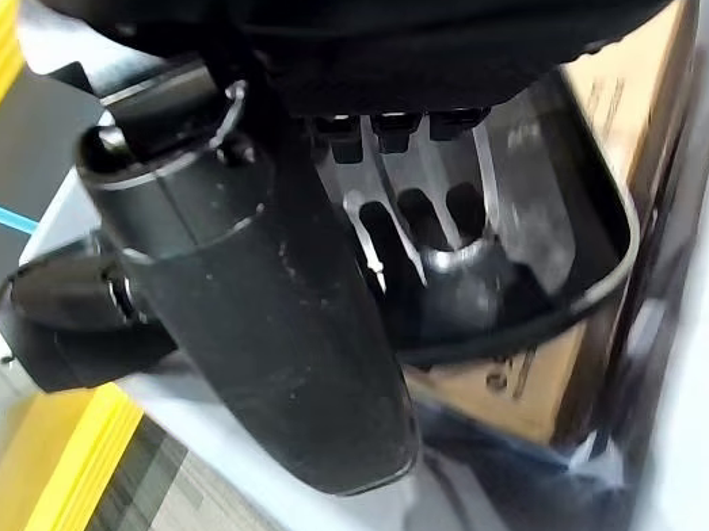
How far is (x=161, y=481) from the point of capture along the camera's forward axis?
86.4cm

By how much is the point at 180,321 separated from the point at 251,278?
0.039 feet

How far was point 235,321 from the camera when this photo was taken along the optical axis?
0.184ft

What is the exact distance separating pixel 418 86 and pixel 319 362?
0.045 meters

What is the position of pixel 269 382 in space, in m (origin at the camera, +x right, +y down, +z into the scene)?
(-0.013, 0.017, 0.061)

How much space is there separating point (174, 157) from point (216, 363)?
29 millimetres

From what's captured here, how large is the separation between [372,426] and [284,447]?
0.015m

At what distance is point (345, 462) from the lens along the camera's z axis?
7.3 cm

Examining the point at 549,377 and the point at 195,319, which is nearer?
the point at 195,319

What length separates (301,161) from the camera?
0.186ft

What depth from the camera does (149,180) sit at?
0.046 metres

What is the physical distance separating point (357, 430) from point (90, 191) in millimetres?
52

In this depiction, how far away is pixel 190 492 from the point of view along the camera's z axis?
2.715 ft

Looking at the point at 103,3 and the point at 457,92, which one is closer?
the point at 103,3

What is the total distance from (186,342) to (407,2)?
0.051m

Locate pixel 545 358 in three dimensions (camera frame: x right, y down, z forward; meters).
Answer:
(0.077, 0.037, 0.167)

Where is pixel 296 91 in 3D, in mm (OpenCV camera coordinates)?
(-9, -28, 64)

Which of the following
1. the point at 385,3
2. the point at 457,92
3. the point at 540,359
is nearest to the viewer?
the point at 385,3

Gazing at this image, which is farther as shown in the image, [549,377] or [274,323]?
[549,377]

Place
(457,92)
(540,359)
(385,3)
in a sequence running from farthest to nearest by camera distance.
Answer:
(540,359), (457,92), (385,3)

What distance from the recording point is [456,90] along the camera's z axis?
0.065 meters

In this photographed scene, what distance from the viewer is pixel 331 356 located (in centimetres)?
6.2

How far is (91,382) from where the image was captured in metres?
0.211
